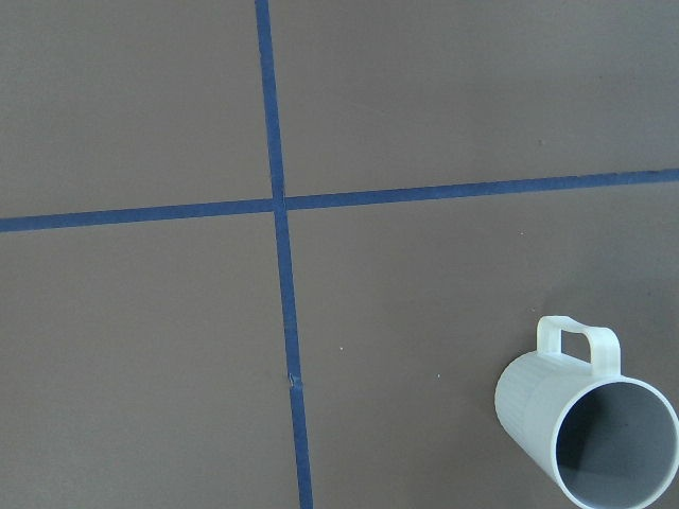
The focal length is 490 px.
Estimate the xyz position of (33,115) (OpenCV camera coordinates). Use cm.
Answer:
(-22.4, -10.4, 35.8)

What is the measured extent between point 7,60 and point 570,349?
0.48 metres

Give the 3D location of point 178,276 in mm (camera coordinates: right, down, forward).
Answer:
(-120, 14, 367)

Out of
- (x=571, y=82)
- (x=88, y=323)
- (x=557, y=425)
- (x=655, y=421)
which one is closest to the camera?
(x=557, y=425)

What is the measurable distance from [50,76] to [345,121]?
0.715ft

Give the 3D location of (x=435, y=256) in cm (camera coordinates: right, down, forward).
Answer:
(7.4, -0.1, 38.0)

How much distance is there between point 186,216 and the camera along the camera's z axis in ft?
1.20

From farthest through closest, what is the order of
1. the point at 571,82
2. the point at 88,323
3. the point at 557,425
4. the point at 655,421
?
the point at 571,82
the point at 88,323
the point at 655,421
the point at 557,425

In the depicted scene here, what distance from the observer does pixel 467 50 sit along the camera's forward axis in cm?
38.0

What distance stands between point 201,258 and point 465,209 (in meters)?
0.20

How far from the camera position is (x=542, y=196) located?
0.39 m

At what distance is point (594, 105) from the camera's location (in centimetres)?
38.7

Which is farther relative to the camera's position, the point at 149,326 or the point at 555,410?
the point at 149,326

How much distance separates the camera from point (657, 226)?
0.39 m

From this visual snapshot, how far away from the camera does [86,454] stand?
14.30 inches

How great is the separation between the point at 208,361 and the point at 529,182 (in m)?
0.28

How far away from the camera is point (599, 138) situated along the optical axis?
1.272 ft

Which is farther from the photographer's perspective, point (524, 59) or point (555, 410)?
point (524, 59)

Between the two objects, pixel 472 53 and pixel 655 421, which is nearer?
pixel 655 421

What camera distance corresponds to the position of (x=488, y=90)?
15.02 inches

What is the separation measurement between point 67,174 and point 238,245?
0.13 metres

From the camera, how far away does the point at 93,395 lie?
36.3 centimetres

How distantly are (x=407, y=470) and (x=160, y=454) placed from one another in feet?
0.61
